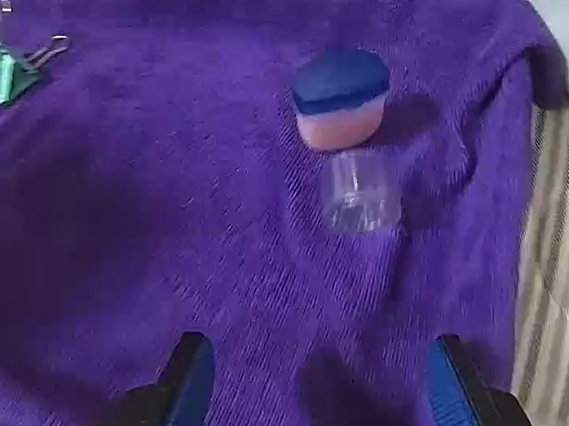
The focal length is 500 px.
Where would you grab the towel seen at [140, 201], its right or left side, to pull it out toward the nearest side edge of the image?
Left.
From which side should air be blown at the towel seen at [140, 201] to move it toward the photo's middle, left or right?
Left.
